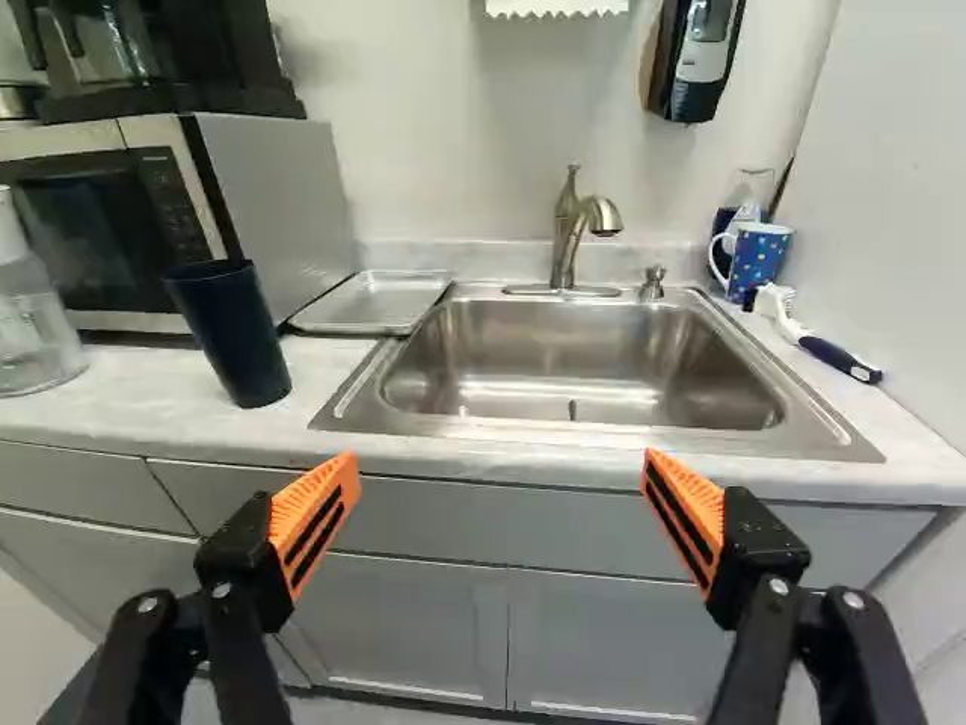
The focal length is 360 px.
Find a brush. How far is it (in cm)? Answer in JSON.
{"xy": [823, 346], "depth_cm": 54.0}
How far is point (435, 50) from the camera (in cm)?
68.9
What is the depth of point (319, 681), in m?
0.798
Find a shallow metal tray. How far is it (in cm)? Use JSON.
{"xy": [372, 302], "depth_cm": 76.3}
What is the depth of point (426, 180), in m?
0.814
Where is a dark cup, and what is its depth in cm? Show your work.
Pixel: (231, 331)
Endpoints: (205, 264), (256, 406)
Apparent span = sqrt((256 - 205)^2 + (406 - 264)^2) = 151 px
Actual span: about 17.9 cm
Depth = focal length * actual span / apparent span = 360 * 17.9 / 151 = 42.7 cm
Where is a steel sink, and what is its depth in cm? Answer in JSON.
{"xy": [581, 363], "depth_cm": 81.9}
